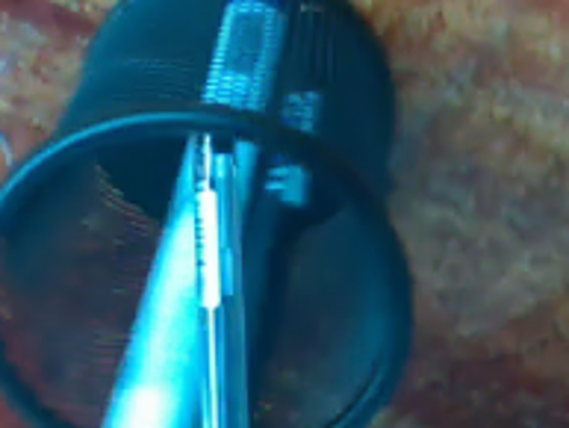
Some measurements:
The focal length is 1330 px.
**How far does pixel [493, 178] lie from the point of view of this shot? Measure in centimeters.**
It's roughly 35.2 cm from the lens.

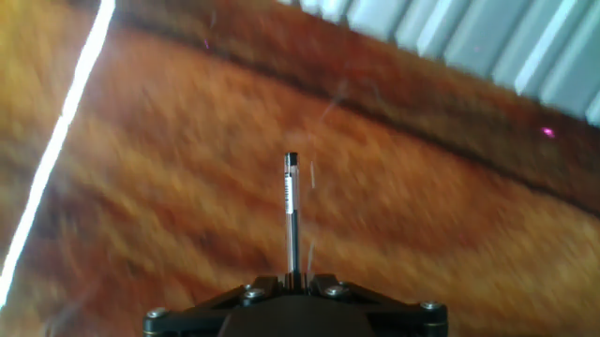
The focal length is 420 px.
**How far does pixel [210, 92] lie from the point of view of this shot? Measure in centimeters.**
It's roughly 34.0 cm from the lens.

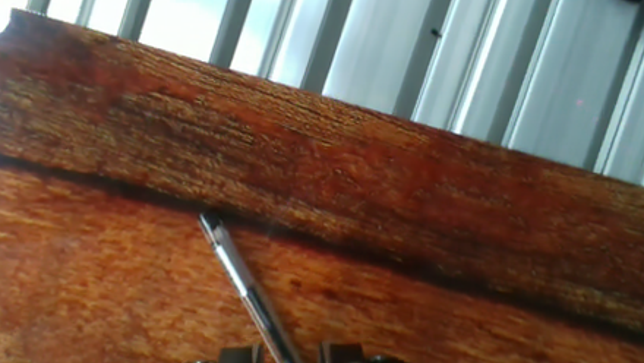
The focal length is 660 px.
**How far does pixel [643, 193] lie from the point of view of this shot? Measure in centimeters.**
It's roughly 27.1 cm from the lens.

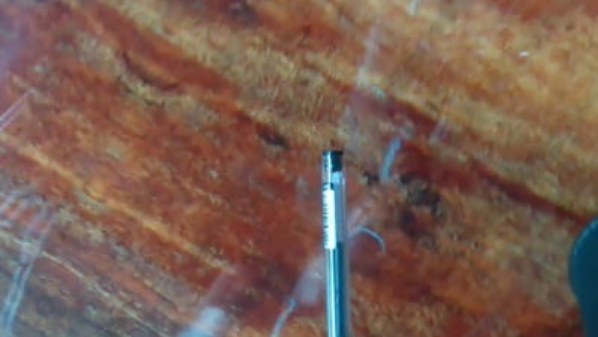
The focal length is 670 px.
**How far does pixel [42, 213] lie from the point of view of this shot? Measure in centimeters.**
It's roughly 42.3 cm from the lens.

